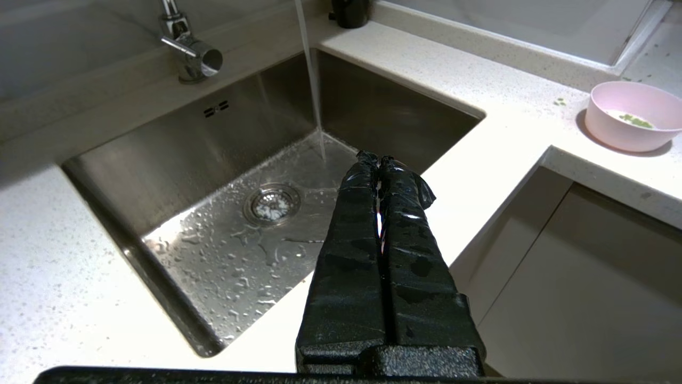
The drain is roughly 0.113 meters across.
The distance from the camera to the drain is 0.701 meters.
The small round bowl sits 0.513 meters from the camera.
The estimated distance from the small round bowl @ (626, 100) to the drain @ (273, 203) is 0.613 meters.
